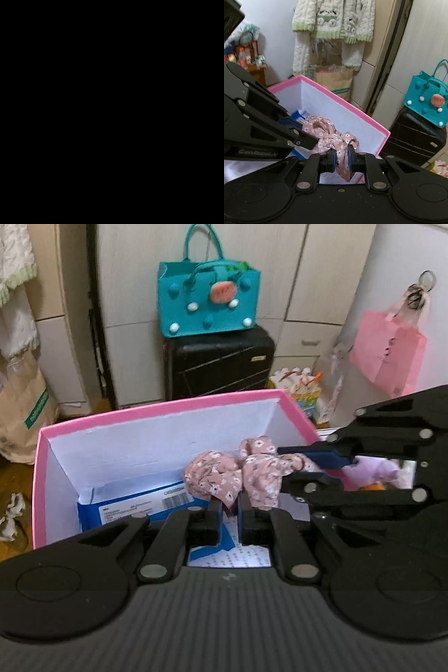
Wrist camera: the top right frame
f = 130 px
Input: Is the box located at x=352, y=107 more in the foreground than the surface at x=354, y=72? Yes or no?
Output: yes
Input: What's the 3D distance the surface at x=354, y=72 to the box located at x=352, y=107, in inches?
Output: 42.0 inches
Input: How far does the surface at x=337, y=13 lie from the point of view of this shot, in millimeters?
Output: 615 millimeters
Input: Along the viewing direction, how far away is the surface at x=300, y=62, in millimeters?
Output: 808 millimeters
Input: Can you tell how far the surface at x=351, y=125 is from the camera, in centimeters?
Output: 22.1 centimeters
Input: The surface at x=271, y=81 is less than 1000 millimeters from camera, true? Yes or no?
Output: no
